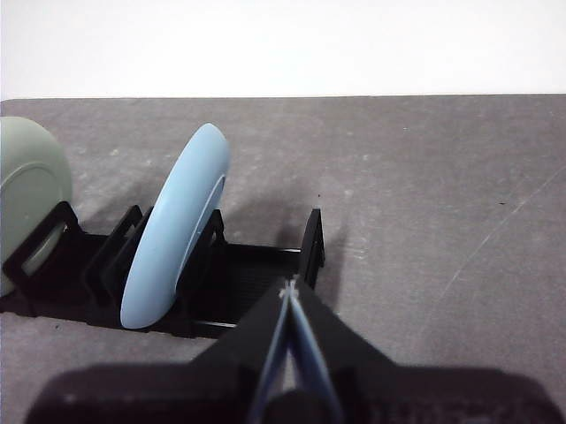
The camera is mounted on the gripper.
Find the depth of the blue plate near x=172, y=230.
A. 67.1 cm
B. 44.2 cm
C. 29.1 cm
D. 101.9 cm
C
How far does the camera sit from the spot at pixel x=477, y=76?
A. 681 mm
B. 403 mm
A
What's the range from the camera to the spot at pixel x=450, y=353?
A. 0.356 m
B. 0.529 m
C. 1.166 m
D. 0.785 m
A
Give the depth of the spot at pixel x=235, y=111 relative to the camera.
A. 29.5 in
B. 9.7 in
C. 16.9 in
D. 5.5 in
A
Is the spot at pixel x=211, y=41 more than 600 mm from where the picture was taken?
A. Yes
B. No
A
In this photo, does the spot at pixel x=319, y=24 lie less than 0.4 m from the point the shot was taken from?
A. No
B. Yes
A
